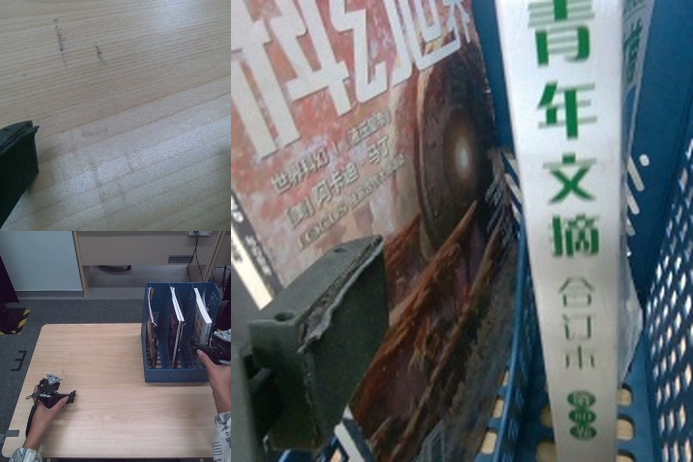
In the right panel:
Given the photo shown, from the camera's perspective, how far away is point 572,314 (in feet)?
0.277

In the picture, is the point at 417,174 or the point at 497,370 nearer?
the point at 417,174

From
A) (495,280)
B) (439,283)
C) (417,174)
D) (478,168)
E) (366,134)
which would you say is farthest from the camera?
(495,280)

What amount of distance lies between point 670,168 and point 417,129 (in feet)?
0.578

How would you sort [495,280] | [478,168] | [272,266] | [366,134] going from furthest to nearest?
1. [495,280]
2. [478,168]
3. [366,134]
4. [272,266]

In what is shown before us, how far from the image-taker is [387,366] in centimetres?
16.3

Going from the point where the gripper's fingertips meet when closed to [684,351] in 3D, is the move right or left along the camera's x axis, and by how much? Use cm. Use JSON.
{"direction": "right", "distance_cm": 9.3}

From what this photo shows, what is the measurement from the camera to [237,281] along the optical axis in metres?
0.227

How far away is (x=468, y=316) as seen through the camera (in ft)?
0.756

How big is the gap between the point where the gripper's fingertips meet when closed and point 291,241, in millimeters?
68

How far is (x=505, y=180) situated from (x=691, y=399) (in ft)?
0.559

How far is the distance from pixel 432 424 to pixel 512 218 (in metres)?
0.155

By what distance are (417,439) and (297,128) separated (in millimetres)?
141

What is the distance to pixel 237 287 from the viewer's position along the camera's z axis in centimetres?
22.7

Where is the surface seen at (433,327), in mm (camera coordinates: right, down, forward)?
(-12, 45, 195)

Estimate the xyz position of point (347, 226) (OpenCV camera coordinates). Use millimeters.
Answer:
(-36, -2, 138)

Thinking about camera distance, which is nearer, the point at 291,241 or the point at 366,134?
the point at 291,241

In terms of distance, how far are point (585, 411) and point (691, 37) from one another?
0.215m

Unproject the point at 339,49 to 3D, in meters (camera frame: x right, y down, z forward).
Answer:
(-0.036, -0.055, 0.130)

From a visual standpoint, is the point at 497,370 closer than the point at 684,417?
No

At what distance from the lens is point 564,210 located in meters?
0.071

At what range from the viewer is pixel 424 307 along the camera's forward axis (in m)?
0.186

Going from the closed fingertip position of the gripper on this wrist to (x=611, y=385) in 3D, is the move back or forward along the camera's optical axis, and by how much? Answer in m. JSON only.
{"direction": "back", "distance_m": 0.020}

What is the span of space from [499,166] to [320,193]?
163 millimetres

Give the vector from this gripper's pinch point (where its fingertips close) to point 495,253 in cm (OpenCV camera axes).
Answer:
(0.1, 0.8, 15.8)

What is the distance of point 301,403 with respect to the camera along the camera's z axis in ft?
0.224

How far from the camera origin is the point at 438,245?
194mm
